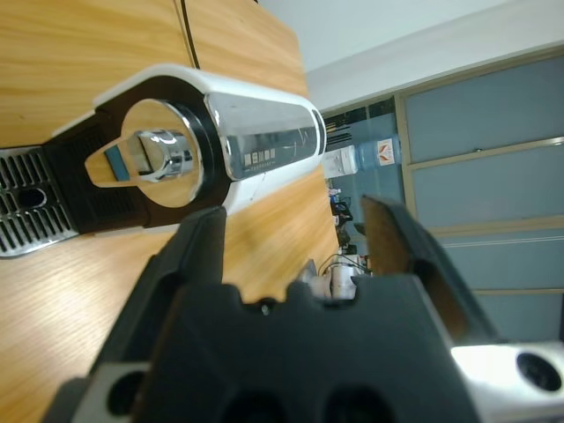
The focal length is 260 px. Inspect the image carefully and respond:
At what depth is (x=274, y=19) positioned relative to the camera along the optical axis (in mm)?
754

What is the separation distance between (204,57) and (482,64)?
2330mm

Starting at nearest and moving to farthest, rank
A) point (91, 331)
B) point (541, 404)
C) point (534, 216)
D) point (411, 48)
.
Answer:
1. point (541, 404)
2. point (91, 331)
3. point (411, 48)
4. point (534, 216)

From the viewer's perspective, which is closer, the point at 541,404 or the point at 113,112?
the point at 541,404

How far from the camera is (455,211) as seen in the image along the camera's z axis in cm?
241.3

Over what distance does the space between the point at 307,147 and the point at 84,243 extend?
24.6cm

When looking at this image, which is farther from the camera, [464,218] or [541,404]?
[464,218]

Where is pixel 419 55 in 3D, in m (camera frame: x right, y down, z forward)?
(1.018, -1.339, 2.005)

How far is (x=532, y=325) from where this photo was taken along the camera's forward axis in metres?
2.452

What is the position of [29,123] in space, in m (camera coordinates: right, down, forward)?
(-0.236, -0.096, 0.232)

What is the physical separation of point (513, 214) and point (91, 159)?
2.954 metres

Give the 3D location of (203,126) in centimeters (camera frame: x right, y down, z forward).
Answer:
(-4.9, -5.9, 15.2)

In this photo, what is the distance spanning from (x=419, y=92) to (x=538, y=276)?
196.5cm

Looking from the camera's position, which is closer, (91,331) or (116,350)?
(116,350)

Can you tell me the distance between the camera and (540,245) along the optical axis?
7.374 ft

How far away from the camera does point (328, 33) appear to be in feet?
6.675

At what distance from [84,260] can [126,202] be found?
0.376 ft

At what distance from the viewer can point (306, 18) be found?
1.938 m

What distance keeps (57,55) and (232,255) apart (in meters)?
0.343

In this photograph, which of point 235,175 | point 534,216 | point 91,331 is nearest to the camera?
point 235,175

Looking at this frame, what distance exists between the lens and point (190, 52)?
432 millimetres

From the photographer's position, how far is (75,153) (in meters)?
0.208

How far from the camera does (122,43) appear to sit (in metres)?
0.324
